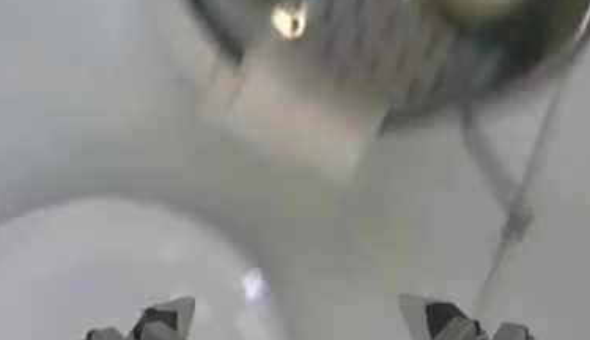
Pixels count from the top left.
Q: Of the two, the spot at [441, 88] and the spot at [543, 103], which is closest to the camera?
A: The spot at [441, 88]
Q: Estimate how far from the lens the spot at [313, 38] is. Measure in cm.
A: Approx. 35.0 cm
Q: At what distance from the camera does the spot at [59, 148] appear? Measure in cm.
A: Approx. 41.1 cm
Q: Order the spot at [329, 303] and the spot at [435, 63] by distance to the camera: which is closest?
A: The spot at [435, 63]
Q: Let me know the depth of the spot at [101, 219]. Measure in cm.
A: Approx. 41.6 cm
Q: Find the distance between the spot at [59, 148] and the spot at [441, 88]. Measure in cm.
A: Approx. 29.8 cm
